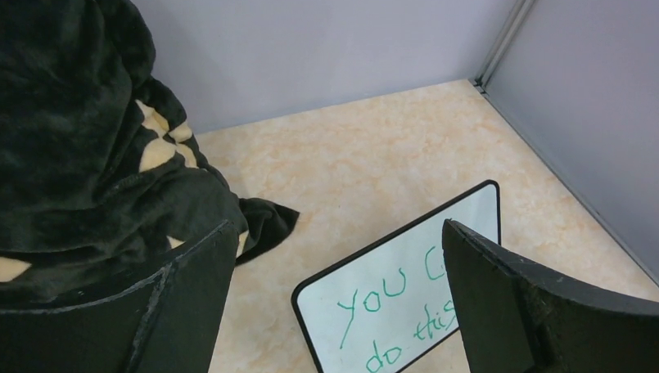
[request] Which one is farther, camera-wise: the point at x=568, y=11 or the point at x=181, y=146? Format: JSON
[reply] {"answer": "point at x=568, y=11"}
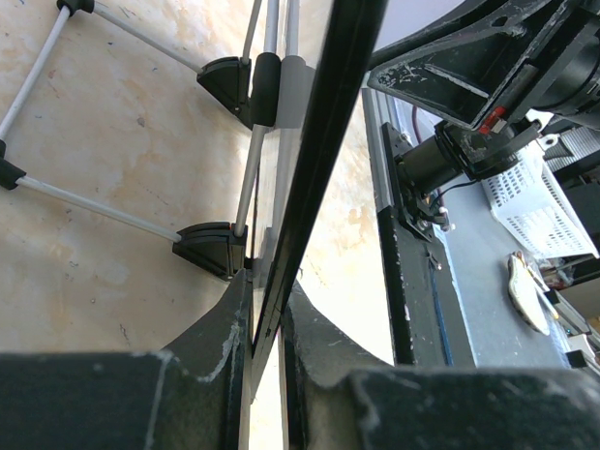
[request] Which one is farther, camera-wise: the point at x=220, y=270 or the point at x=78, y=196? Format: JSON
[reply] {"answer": "point at x=220, y=270"}
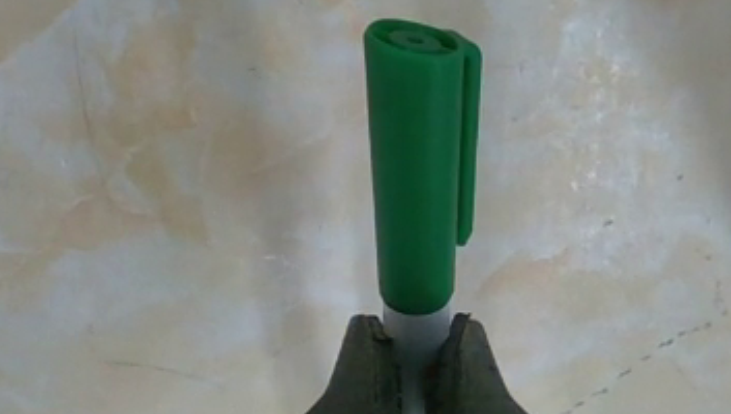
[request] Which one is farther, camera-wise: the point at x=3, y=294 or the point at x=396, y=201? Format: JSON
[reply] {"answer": "point at x=3, y=294"}
